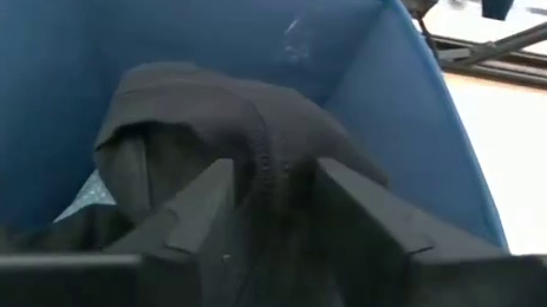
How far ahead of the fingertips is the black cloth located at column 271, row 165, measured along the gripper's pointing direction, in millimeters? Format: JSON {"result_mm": 6}
